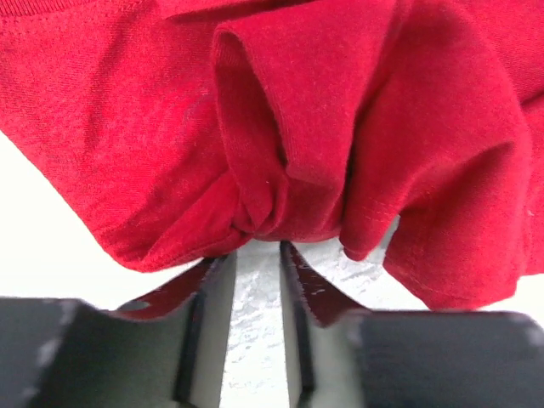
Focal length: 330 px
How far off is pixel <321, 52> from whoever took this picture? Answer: 93mm
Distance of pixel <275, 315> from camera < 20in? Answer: yes
